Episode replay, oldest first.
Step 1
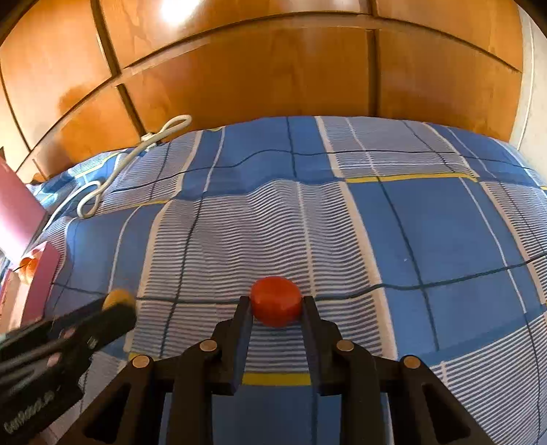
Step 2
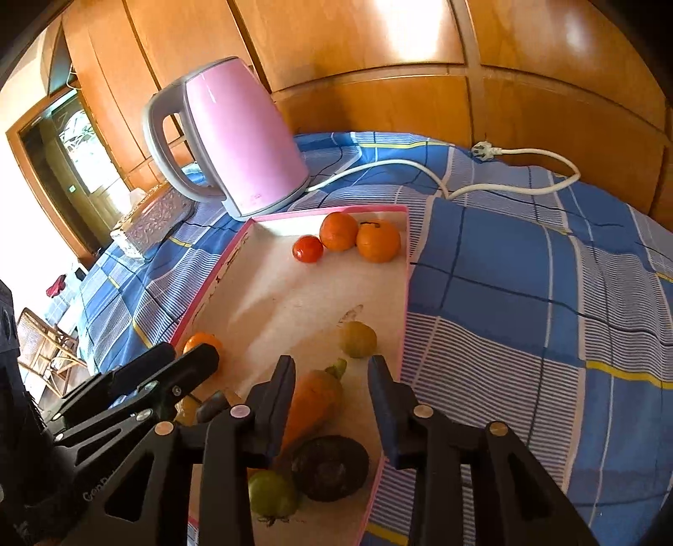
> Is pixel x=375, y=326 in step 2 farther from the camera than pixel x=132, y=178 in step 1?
No.
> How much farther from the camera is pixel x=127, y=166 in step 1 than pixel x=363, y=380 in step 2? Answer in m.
0.14 m.
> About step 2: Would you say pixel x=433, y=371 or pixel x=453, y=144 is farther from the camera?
Pixel x=453, y=144.
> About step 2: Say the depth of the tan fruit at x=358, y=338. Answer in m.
0.17 m.
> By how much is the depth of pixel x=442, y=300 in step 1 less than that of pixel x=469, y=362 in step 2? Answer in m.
0.05 m.
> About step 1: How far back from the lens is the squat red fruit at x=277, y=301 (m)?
0.11 m.
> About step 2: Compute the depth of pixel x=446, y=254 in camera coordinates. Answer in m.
0.22 m.
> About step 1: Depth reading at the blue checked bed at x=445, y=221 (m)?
0.14 m.
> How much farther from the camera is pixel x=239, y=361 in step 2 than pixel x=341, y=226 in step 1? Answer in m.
0.04 m.
